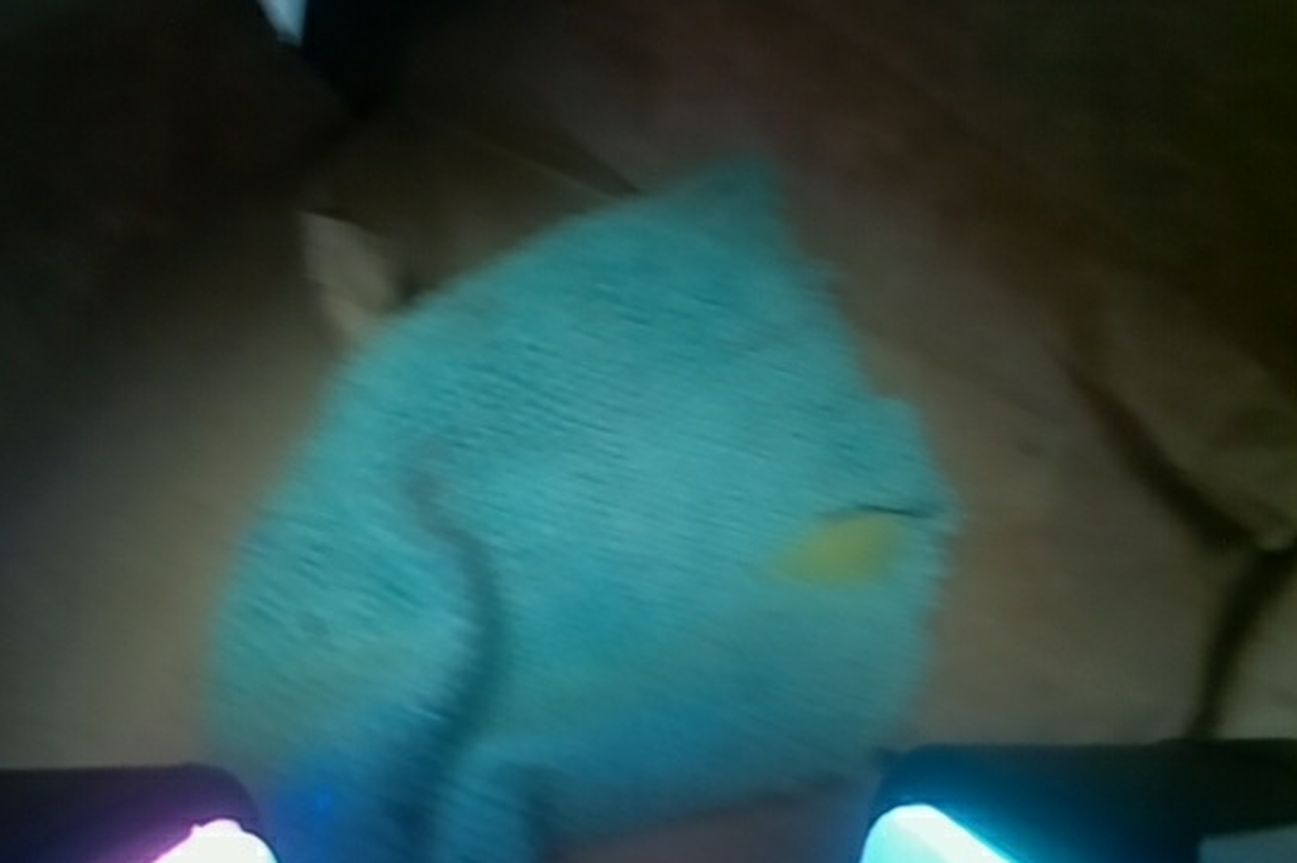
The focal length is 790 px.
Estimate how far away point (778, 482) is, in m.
0.105
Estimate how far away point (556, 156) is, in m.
0.119
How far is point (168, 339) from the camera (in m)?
0.115
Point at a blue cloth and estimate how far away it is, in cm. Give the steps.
Pixel: (516, 628)
Edge pixels: (312, 434), (704, 807)
Size in pixels = √((704 - 312)² + (807 - 434)²) = 541 px
True size ≈ 6.8 cm
Distance = focal length × true size / size in pixels = 790 × 6.8 / 541 = 9.9 cm
